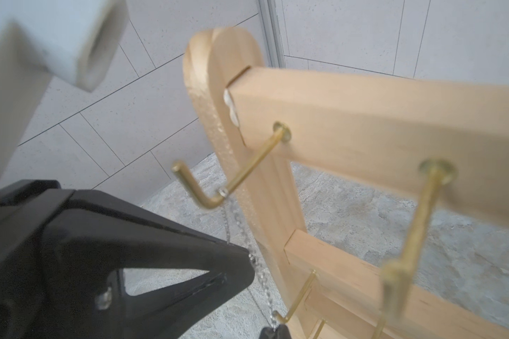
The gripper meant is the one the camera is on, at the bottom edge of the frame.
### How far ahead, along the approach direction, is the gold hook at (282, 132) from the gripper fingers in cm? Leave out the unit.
0.8

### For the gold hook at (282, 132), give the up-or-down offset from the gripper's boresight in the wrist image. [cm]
7.4 up

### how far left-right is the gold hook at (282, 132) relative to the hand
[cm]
0.2 to the right

